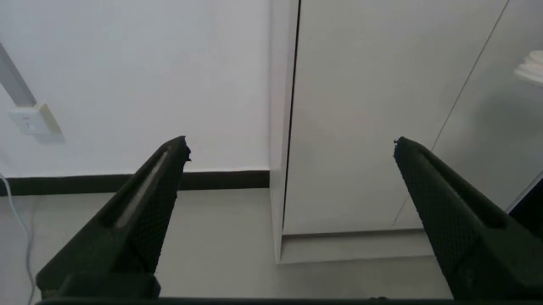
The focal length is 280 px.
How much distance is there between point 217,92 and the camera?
0.586 meters

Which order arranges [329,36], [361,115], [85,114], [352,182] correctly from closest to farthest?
[329,36] → [361,115] → [352,182] → [85,114]

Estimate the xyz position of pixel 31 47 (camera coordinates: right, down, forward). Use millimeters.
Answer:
(-438, -199, 505)

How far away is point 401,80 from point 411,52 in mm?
35

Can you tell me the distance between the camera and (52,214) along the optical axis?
68.3cm

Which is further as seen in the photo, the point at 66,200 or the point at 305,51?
the point at 66,200

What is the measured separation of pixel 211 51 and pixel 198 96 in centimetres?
10.1

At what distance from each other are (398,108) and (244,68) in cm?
31.4

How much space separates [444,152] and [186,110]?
0.497m

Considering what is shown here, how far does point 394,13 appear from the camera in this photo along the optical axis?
287mm

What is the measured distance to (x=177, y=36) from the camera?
1.685 feet

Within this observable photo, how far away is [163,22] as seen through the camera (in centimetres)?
49.9

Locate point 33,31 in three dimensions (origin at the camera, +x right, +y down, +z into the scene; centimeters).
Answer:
(-42.2, -22.0, 49.1)

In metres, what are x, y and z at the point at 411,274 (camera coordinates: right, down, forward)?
(0.321, 0.271, 0.619)

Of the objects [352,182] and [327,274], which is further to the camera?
[327,274]

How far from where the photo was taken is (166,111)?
0.604 m

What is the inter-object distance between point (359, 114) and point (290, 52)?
0.130m

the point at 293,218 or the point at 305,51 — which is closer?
the point at 305,51

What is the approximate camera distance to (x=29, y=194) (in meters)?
0.707

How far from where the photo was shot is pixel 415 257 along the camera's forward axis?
2.116 feet

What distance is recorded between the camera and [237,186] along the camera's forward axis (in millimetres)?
745

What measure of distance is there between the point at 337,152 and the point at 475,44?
207 mm

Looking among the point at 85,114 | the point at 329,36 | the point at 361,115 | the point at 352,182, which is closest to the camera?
the point at 329,36
